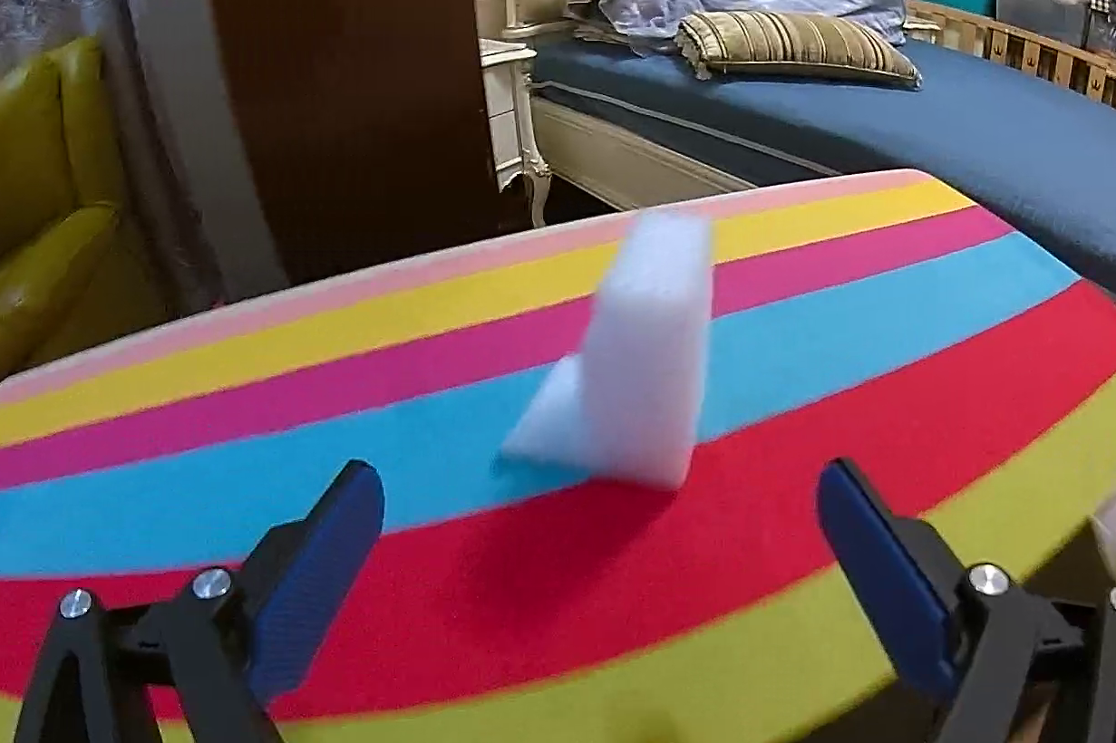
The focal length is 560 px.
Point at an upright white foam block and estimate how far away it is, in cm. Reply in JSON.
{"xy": [649, 352], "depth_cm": 14.7}
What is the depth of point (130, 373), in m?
0.25
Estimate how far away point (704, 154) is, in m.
1.19
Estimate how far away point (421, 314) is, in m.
0.28
